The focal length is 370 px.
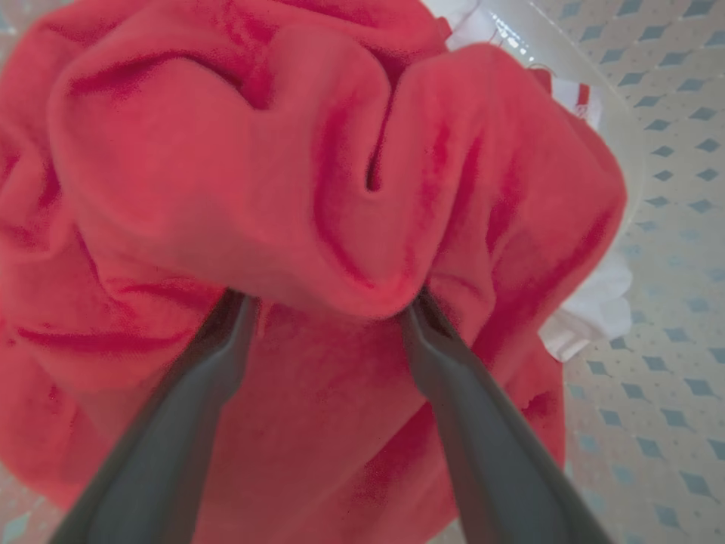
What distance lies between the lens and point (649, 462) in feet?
0.366

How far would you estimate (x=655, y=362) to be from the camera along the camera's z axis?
12.4 centimetres

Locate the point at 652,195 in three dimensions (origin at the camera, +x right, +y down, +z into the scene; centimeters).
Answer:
(11.4, -3.0, 14.8)

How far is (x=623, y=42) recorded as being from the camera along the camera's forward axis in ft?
0.427

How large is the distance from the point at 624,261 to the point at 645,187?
31 mm

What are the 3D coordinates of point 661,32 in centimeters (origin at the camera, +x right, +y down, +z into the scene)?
(9.8, -7.9, 11.9)

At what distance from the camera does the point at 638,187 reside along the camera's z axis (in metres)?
0.154

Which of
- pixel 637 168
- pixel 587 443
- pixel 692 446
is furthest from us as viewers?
pixel 637 168

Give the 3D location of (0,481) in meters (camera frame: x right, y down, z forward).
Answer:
(-0.121, 0.071, 0.112)

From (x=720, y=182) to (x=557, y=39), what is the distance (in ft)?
0.251

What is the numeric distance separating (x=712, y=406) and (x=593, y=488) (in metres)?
0.043

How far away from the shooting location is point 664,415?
0.376ft

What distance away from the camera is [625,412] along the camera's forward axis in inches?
4.90

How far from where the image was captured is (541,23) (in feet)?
0.453

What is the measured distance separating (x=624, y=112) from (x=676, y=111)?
18 mm

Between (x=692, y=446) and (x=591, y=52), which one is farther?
(x=591, y=52)

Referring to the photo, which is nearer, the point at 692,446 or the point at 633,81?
the point at 692,446

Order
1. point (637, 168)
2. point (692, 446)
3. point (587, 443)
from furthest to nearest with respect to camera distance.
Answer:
point (637, 168) > point (587, 443) > point (692, 446)

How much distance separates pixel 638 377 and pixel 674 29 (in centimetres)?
11.3

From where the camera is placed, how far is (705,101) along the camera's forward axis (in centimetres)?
12.4

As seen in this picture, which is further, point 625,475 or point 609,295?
point 609,295

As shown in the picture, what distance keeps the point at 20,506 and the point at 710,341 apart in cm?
22.6

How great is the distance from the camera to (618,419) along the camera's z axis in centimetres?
12.5
